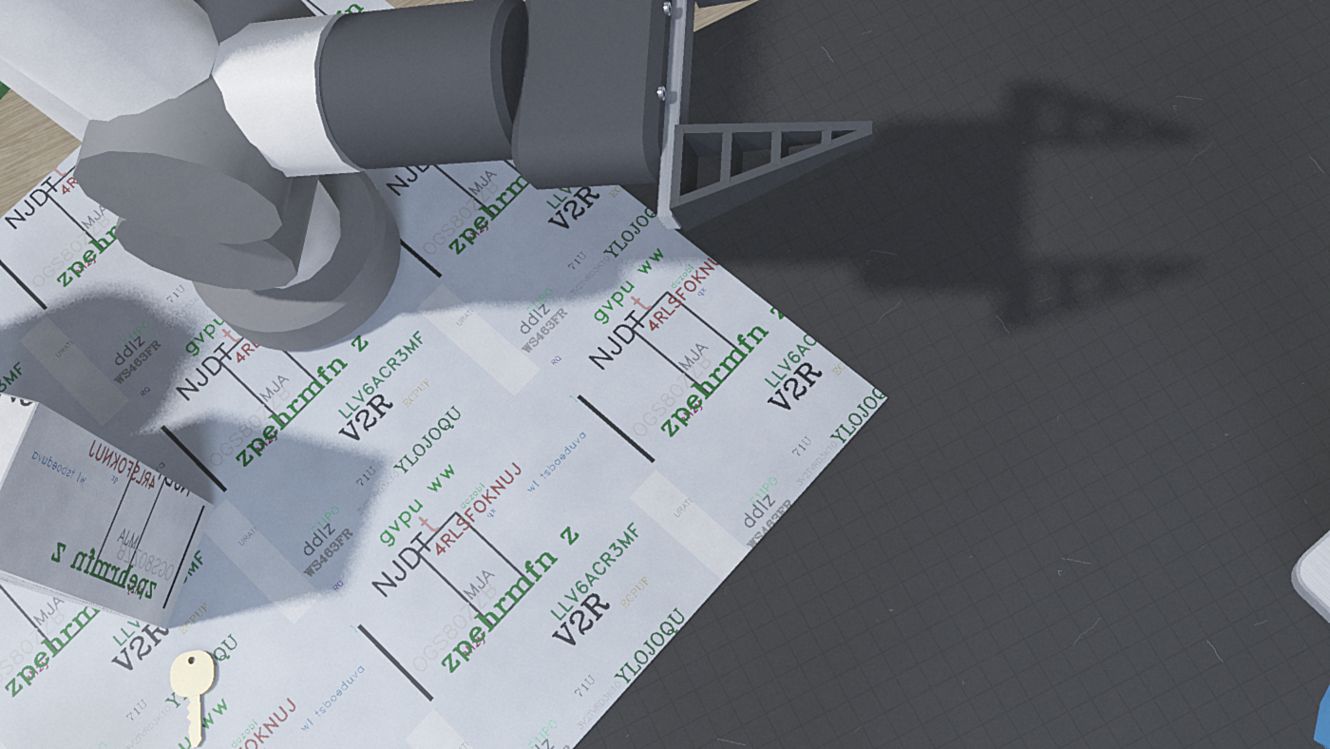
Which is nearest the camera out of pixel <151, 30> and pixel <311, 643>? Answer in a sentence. Depth-wise, of pixel <151, 30> and pixel <311, 643>, the nearer is pixel <151, 30>.
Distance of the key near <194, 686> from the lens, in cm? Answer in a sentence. From the lens, the key near <194, 686> is about 65.4 cm away.
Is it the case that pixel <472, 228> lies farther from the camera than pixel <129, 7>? yep
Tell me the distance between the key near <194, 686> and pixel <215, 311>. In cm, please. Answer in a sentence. The key near <194, 686> and pixel <215, 311> are 18.7 cm apart.
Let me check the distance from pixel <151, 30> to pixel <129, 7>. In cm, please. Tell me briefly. Straight-line distance, pixel <151, 30> to pixel <129, 7>: 1.2 cm.
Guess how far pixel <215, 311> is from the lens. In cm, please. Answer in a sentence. The camera's distance to pixel <215, 311> comes out to 69.0 cm.
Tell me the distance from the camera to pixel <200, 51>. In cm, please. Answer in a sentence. From the look of it, pixel <200, 51> is 51.7 cm from the camera.
